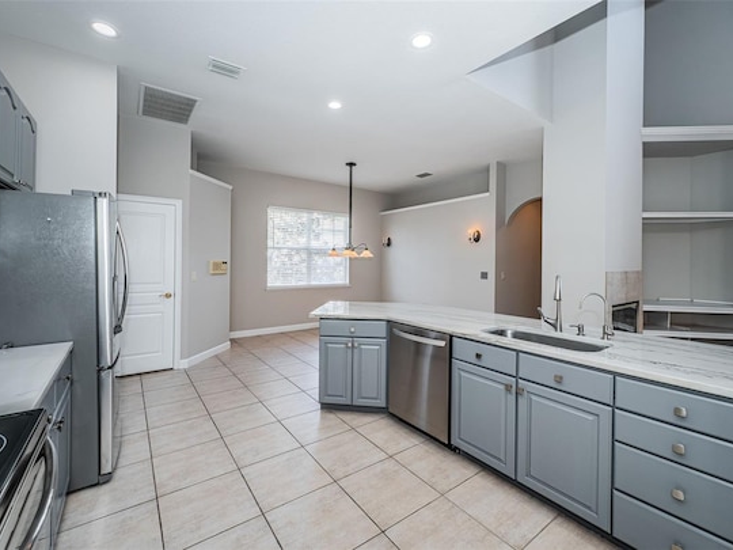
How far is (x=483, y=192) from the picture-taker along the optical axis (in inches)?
247

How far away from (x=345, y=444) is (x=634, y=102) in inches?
168

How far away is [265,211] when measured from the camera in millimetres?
6103

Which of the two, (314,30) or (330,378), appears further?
(330,378)

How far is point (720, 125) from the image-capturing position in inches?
145

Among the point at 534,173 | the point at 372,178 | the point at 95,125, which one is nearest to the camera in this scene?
the point at 95,125

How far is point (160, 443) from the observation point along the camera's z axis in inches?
99.0

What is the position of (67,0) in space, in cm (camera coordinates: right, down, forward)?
(-191, -175, 208)

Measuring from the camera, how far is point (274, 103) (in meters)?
3.48

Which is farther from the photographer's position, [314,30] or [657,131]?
[657,131]

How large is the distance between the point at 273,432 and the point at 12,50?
352 centimetres

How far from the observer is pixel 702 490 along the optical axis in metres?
1.43

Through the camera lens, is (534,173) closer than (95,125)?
No

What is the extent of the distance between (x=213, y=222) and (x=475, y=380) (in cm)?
410

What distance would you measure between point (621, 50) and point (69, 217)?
4.74m

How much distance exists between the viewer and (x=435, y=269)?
6.60m

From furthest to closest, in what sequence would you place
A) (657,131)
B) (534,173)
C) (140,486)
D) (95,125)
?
(534,173) > (657,131) > (95,125) > (140,486)

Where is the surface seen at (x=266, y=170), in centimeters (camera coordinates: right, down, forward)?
(-181, -188, 597)

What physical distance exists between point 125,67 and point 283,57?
140 centimetres

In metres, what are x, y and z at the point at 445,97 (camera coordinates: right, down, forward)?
(0.78, -1.76, 3.35)

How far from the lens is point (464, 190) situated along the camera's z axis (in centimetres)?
660

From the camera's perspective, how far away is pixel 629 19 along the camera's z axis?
3.41 meters

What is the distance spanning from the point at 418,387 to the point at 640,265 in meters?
2.83
